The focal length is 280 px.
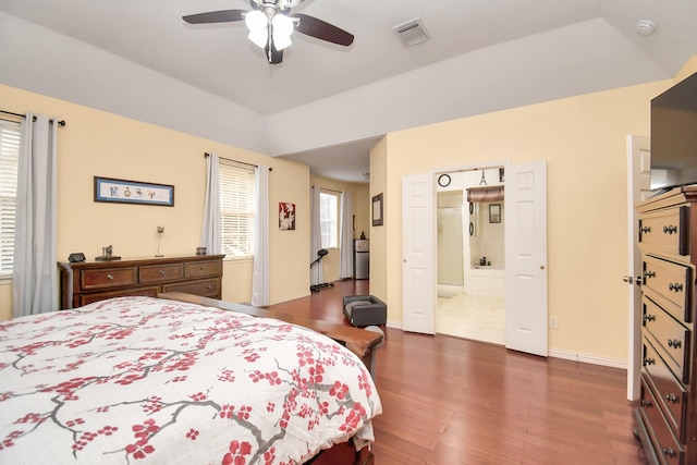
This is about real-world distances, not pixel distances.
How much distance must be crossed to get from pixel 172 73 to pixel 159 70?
0.42ft

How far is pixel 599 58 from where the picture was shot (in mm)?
2502

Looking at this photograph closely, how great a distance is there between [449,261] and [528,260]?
3476mm

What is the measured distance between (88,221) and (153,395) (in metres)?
3.20

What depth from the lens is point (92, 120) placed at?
9.79 ft

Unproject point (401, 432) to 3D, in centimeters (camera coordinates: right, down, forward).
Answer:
(32, 121, 172)

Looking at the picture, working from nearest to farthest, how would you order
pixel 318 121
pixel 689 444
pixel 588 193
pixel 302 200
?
pixel 689 444 < pixel 588 193 < pixel 318 121 < pixel 302 200

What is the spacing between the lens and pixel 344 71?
3.29 metres

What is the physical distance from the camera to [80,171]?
2.92m

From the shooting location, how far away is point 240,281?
14.7ft

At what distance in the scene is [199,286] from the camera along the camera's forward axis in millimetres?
3418

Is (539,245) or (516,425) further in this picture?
(539,245)

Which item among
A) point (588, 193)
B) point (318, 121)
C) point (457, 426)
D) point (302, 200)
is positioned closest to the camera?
point (457, 426)

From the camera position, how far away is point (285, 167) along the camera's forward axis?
518 centimetres

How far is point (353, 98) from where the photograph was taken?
3.77 metres

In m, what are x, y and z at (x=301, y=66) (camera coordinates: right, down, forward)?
(-0.54, -1.88, 3.23)

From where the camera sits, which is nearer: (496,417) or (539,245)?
(496,417)

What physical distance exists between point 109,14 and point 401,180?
10.7ft

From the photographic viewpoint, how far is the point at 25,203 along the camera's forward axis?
2.55 m

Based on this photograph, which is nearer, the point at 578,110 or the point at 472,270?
the point at 578,110

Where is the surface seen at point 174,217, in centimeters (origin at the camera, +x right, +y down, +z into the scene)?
(-226, -20, 369)

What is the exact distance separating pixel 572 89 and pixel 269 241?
438 centimetres

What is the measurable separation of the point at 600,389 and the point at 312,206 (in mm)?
5451
